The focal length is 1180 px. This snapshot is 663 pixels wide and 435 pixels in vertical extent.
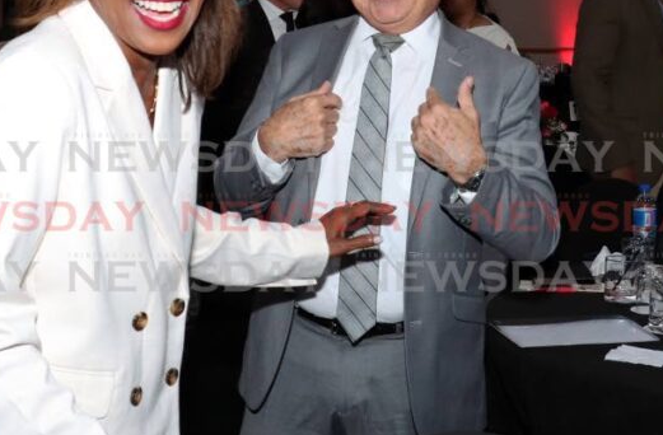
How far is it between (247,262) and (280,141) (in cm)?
43

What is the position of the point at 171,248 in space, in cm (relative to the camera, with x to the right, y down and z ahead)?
(-22, 4, 161)

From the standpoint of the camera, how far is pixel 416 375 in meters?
2.45

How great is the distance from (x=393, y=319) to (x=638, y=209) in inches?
50.0

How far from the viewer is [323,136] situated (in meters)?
2.40

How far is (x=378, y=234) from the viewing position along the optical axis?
2.43 m

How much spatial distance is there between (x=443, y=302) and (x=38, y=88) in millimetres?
1278

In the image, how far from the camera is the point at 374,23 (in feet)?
8.58

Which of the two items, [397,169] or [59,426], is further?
[397,169]

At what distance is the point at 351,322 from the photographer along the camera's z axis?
2478mm

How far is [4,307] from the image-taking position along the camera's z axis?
1.33 metres

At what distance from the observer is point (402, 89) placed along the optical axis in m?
2.60

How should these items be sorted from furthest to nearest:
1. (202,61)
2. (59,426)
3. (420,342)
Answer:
1. (420,342)
2. (202,61)
3. (59,426)

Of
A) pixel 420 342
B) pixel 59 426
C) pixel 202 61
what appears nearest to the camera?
pixel 59 426

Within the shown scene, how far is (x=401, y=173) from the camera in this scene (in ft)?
8.32

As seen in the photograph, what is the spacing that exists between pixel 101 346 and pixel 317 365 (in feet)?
3.54

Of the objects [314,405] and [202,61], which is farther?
[314,405]

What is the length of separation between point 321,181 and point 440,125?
36cm

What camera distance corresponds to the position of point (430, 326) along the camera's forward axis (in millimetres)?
2458

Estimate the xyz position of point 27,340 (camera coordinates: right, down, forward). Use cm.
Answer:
(-35, 14, 135)

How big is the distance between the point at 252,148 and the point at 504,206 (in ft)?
1.77

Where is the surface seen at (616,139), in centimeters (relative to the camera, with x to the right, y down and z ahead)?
(122, -34, 516)

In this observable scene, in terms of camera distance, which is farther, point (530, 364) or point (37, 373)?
point (530, 364)
